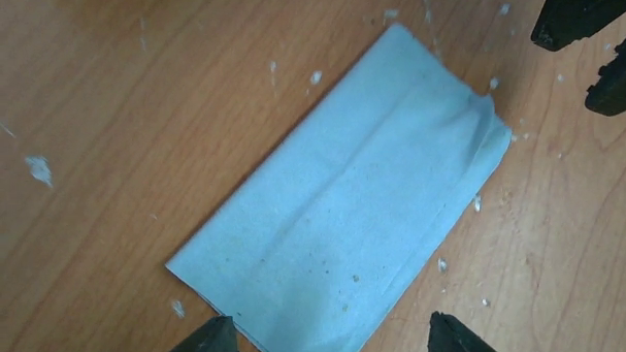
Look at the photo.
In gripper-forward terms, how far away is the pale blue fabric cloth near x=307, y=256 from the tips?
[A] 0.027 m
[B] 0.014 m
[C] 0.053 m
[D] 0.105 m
[C] 0.053 m
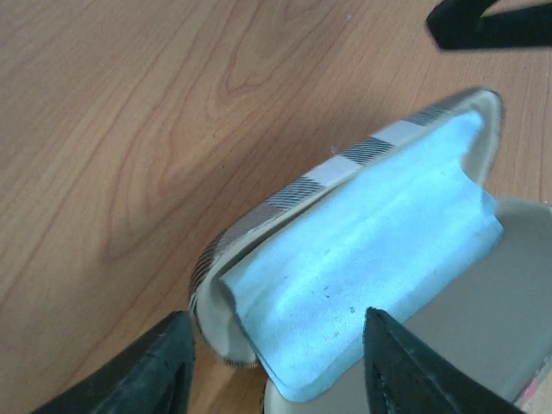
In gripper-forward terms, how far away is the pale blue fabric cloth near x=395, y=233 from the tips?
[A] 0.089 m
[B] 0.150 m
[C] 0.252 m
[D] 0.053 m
[D] 0.053 m
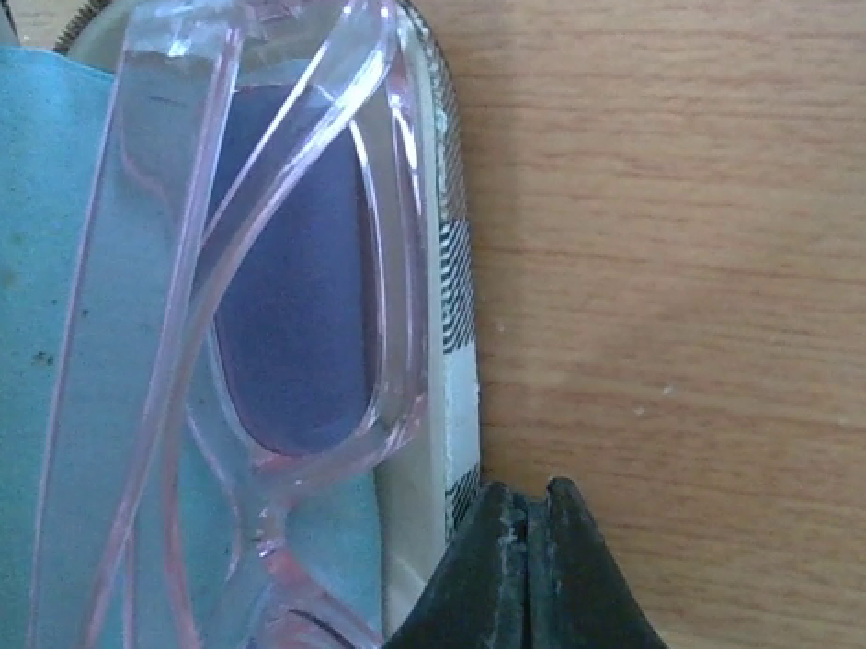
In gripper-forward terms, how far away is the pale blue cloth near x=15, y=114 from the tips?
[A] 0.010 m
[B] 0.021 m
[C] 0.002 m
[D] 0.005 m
[B] 0.021 m
